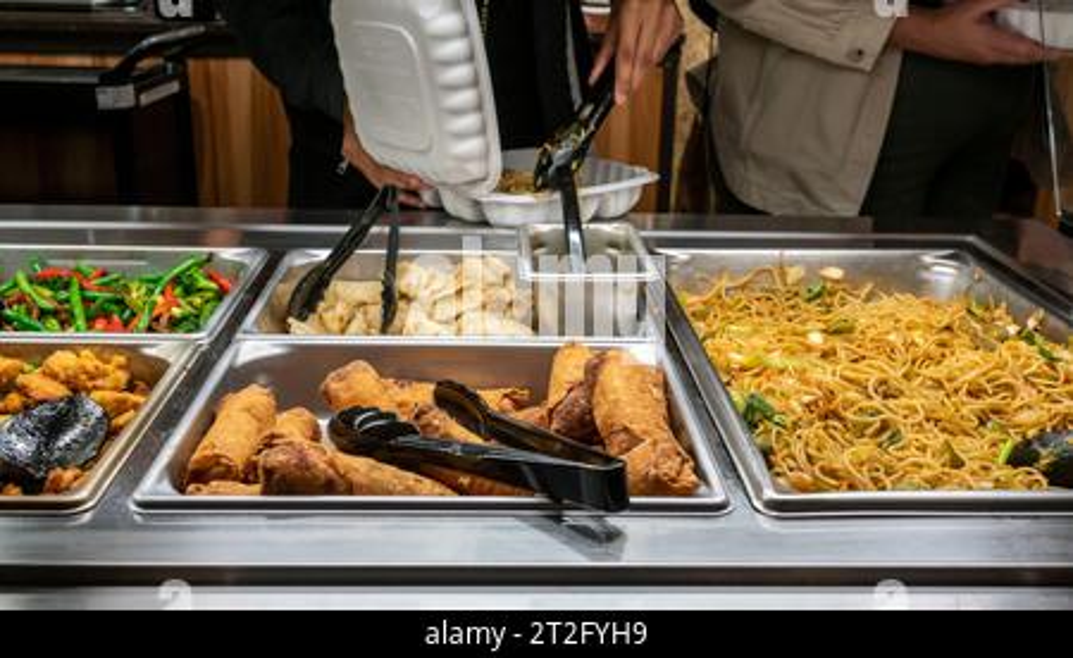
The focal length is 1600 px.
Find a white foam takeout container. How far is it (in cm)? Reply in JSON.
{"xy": [547, 208], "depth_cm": 119.8}
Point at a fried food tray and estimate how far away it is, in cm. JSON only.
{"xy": [416, 365], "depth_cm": 101.5}
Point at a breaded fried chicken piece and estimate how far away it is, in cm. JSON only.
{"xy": [89, 370], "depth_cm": 97.6}
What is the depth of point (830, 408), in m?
0.989
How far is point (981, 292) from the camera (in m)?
1.177
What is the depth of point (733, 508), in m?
0.819
